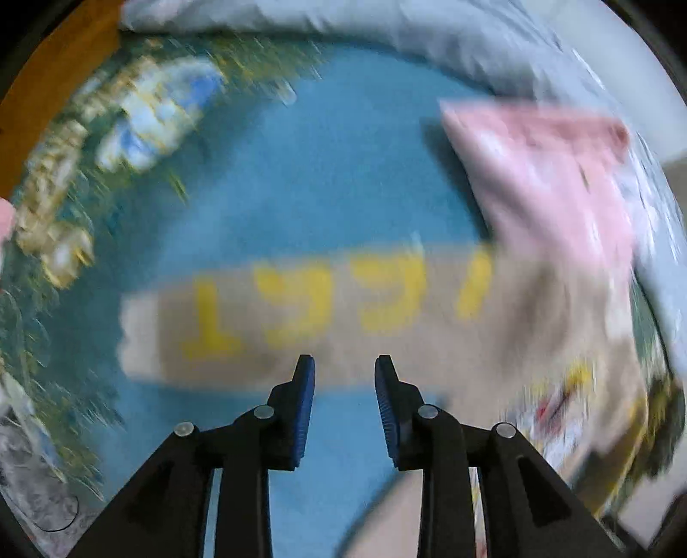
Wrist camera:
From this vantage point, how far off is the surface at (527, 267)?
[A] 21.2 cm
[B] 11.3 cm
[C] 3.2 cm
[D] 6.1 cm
A
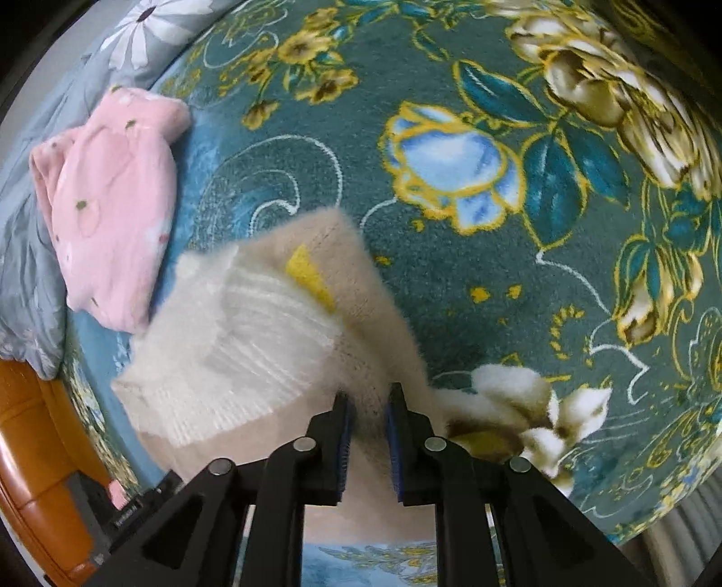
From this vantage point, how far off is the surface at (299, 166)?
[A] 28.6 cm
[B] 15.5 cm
B
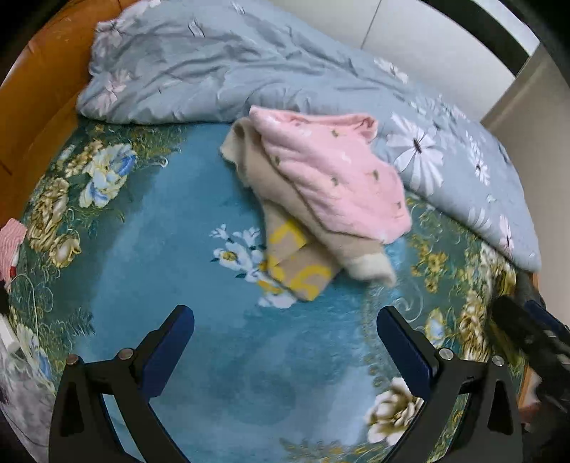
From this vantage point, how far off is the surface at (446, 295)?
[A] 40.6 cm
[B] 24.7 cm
A
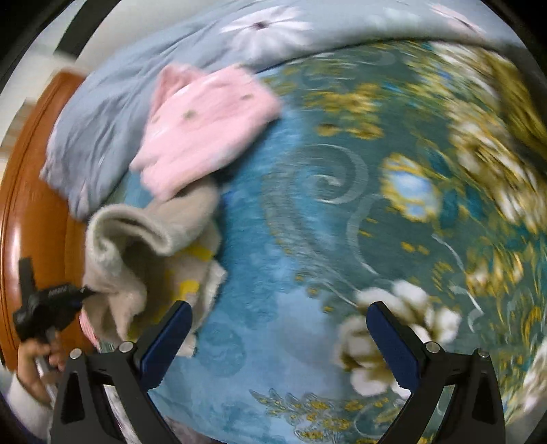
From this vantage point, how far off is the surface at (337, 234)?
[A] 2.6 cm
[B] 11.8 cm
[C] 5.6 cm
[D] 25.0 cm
D
